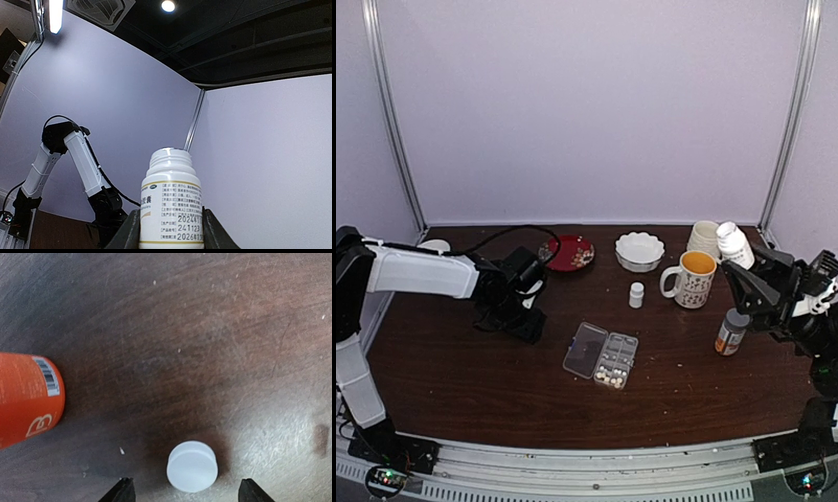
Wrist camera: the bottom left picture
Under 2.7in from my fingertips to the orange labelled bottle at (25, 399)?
nope
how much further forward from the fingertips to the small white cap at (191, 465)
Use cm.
0.9
